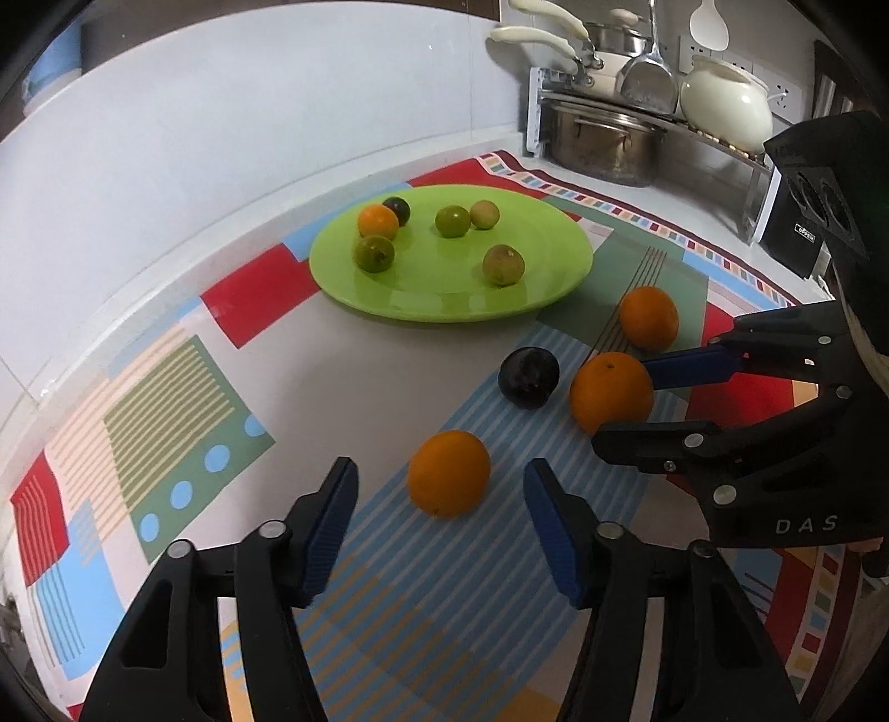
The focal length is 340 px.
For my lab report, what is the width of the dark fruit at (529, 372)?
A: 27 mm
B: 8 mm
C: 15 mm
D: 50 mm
A: 27 mm
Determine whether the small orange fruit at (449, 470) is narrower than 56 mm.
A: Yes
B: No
A: Yes
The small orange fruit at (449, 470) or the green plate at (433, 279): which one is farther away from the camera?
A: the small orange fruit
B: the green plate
B: the green plate
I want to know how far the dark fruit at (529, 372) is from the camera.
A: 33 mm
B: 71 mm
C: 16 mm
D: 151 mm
D: 151 mm
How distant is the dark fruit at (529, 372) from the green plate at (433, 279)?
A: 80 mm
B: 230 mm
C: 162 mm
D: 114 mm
D: 114 mm
